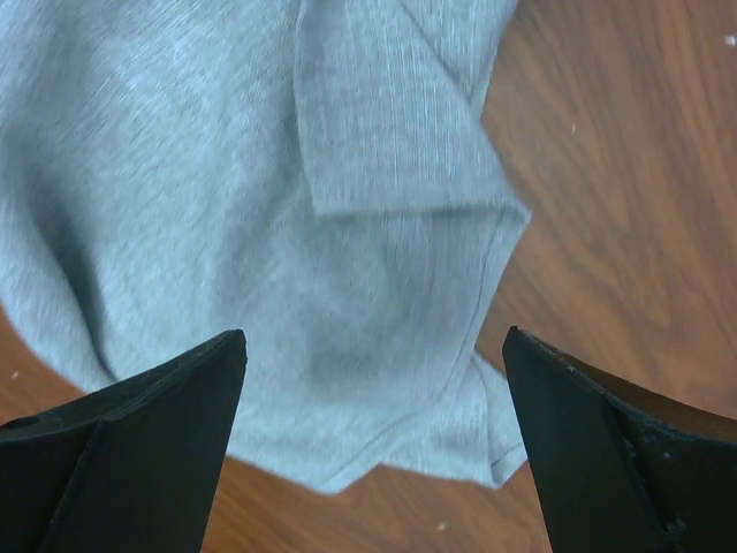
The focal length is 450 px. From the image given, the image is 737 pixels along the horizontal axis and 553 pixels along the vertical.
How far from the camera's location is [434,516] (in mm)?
278

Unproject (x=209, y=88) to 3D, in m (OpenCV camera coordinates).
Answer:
(-0.067, -0.078, 0.179)

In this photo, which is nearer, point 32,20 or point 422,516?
point 32,20

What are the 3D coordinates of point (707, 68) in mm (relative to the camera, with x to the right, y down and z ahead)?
(126, -82, 171)

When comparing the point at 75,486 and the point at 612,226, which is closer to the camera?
the point at 75,486

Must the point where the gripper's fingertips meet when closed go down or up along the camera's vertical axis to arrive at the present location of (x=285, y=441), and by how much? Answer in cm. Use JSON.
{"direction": "down", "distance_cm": 6.4}

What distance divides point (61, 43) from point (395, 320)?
0.571 feet

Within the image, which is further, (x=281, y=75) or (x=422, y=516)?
(x=422, y=516)

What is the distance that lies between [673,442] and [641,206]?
0.518 feet

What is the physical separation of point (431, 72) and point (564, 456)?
13.6cm

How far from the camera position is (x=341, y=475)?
253mm

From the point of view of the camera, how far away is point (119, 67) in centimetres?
17.6

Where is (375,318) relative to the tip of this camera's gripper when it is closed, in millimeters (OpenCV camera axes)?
(1, -2, 60)

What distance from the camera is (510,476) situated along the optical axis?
0.856 ft

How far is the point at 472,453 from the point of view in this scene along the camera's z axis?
0.254m

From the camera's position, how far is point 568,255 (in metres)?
0.204

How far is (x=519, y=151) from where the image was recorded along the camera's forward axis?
186 mm

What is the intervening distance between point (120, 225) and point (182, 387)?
12.5 centimetres

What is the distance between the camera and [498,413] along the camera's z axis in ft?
0.793

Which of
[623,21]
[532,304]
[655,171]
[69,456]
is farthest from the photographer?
[532,304]

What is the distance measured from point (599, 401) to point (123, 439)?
0.088 meters

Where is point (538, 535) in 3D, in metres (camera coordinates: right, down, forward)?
(0.101, 0.158, 0.283)

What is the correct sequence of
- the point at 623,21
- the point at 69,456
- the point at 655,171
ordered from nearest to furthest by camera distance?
the point at 69,456, the point at 623,21, the point at 655,171

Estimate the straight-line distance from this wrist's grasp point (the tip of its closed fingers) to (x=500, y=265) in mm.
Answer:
82

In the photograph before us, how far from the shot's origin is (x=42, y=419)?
0.246 ft

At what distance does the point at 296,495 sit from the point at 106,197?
19.7 centimetres

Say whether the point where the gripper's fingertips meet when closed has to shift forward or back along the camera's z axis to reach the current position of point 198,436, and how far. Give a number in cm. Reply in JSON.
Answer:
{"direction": "back", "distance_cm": 3.9}
